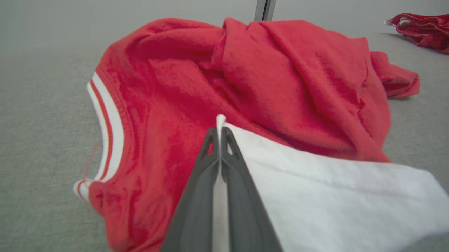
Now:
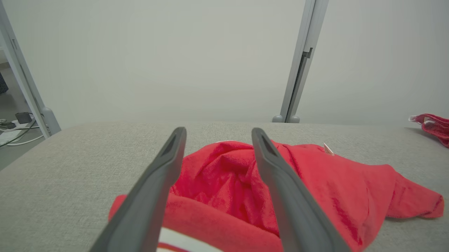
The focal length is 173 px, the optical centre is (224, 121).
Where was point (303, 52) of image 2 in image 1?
out of view
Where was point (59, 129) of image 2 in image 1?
out of view
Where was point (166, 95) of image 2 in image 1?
[110, 17]
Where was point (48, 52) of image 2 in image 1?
out of view
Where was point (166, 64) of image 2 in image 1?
out of view
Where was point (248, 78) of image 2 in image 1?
out of view
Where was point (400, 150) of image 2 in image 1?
[376, 46]
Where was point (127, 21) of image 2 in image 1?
out of view
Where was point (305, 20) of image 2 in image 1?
out of view
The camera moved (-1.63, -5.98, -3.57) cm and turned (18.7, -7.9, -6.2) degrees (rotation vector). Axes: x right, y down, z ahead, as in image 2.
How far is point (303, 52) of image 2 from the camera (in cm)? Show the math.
Same point in image 1: out of view, so can't triangulate
Estimated depth ~ 60.2 cm
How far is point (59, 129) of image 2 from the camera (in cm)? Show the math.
Same point in image 1: out of view, so can't triangulate
Estimated depth ~ 77.2 cm
